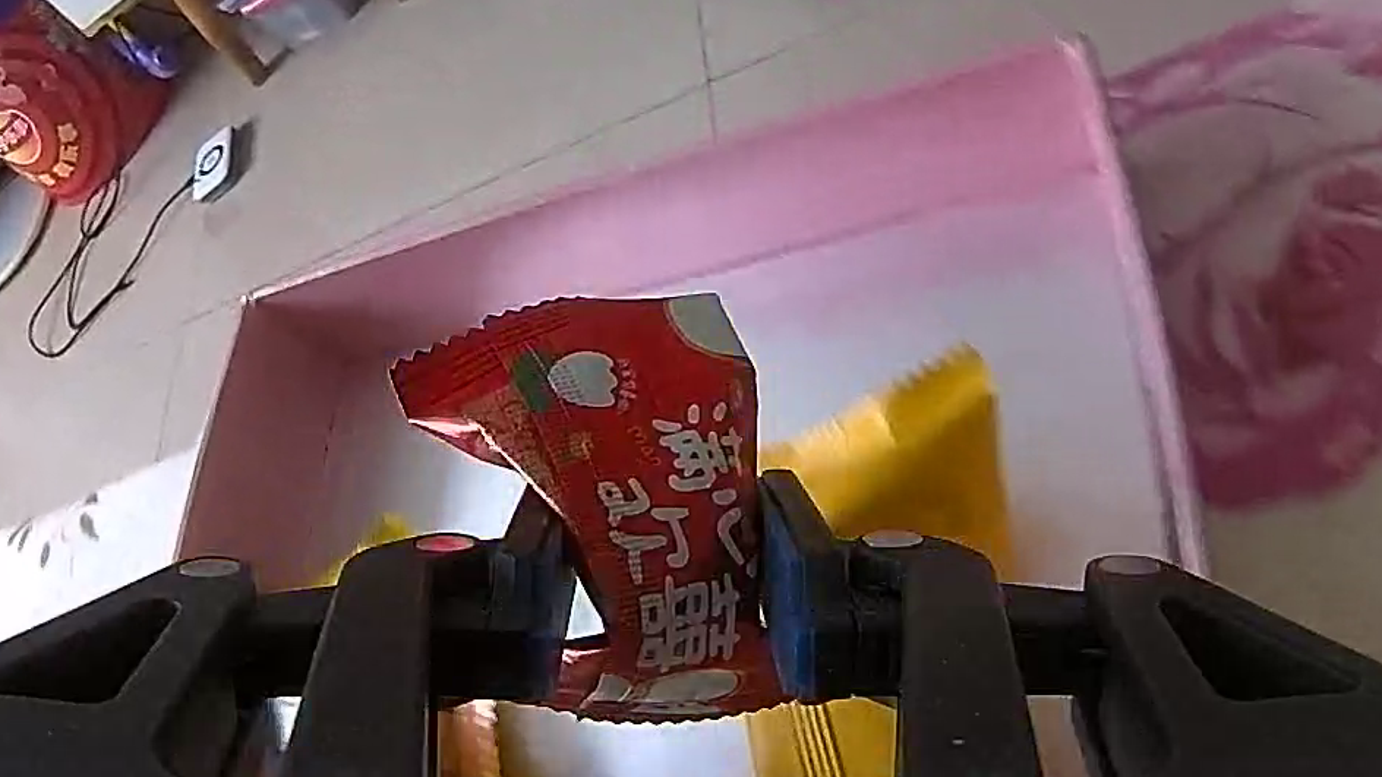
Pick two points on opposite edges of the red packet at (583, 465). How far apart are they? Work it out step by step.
Real size ≈ 5.2 cm
Edge pixels: (563, 297), (614, 717)
Size in the image = √((614 - 563)² + (717 - 297)²) = 423 px
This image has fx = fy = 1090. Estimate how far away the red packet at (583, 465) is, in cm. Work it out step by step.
Depth = focal length × real size / size in the image = 1090 × 5.2 / 423 = 13.4 cm
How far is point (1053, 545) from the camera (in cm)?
20.5
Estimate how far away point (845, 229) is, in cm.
26.6
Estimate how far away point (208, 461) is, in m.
0.287
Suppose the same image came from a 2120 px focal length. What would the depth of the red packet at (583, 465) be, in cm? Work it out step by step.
Depth = focal length × real size / size in the image = 2120 × 5.2 / 423 = 26.1 cm
